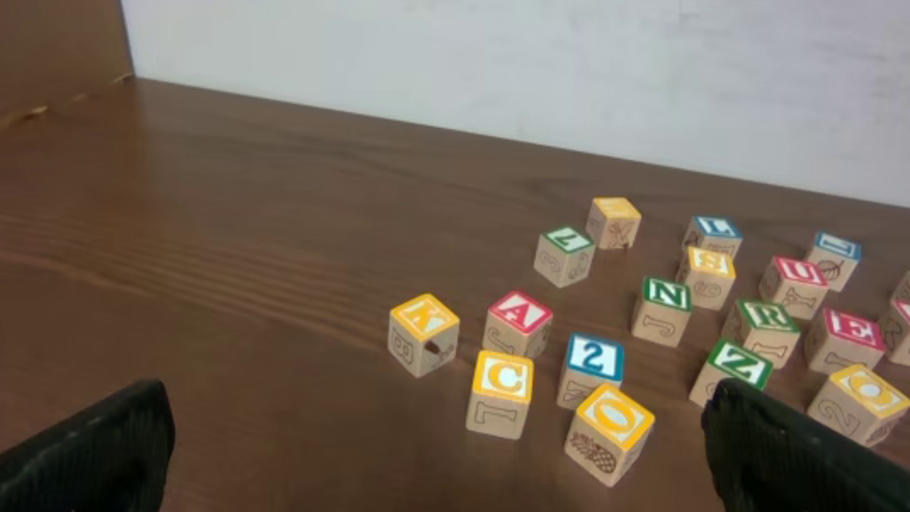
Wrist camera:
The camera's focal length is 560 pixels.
[request] Which direction, right or left, do you sweep the block at (613, 420) to get it farther from the gripper, as the camera sees it?
[reply] right
[request] If the block at (613, 420) gets towed away from the middle of the image, which side goes last, left or right?
[reply] left
[request] Seen from the wrist camera, if a straight sideways move brings the gripper against the yellow-faced cube at (613, 223), which side of the yellow-faced cube at (613, 223), left or right, gets touched?
[reply] left
